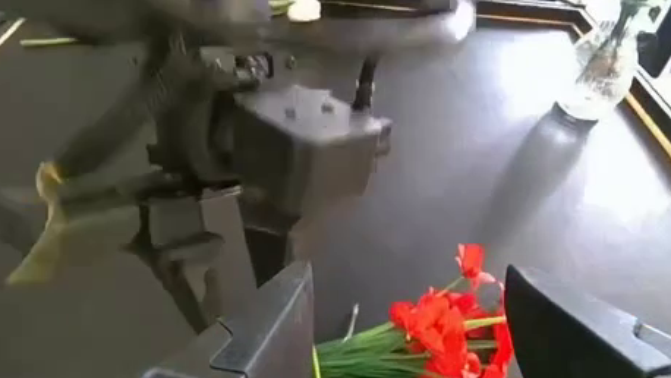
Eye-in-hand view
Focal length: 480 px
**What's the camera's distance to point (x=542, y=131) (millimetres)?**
Around 490 millimetres

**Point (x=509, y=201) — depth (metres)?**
Around 0.407 metres

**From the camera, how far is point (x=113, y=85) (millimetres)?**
Around 494 millimetres

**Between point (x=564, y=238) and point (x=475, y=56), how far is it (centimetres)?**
Around 30.2 centimetres

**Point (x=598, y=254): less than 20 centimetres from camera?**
No

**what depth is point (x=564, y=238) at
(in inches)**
Around 15.0 inches

